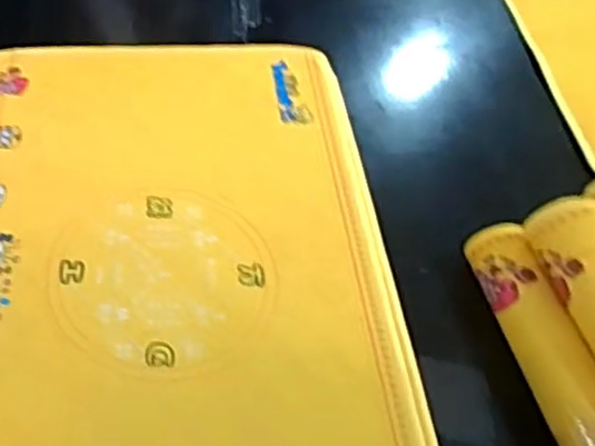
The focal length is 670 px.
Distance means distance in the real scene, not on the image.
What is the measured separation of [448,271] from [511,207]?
12.2cm

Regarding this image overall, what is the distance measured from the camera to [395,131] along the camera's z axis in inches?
39.58

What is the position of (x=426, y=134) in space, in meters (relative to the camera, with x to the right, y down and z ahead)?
(0.160, -0.121, 0.995)

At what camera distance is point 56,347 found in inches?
25.25

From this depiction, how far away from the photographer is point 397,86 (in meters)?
1.073

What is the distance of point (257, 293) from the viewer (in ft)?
2.417

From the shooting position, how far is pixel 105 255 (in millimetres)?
723

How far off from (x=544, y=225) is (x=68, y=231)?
19.13 inches

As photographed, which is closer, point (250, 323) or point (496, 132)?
point (250, 323)

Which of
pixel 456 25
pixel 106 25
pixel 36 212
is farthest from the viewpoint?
pixel 106 25

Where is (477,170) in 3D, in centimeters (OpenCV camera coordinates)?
(20.6, -6.5, 92.4)

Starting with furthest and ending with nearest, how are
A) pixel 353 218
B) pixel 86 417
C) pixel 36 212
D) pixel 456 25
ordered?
pixel 456 25
pixel 353 218
pixel 36 212
pixel 86 417

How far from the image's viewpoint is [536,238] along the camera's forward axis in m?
0.762

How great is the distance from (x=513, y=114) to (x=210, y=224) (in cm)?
45.8

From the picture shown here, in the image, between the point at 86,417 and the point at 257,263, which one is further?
the point at 257,263

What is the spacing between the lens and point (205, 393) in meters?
0.650

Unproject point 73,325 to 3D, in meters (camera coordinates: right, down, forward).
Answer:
(-0.227, 0.106, 0.661)

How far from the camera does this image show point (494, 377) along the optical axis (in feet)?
2.393

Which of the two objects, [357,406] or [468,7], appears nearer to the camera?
[357,406]

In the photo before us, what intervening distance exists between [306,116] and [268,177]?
0.415 feet

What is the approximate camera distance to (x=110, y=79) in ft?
3.039

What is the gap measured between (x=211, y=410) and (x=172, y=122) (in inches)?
15.92

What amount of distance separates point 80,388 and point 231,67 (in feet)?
1.767
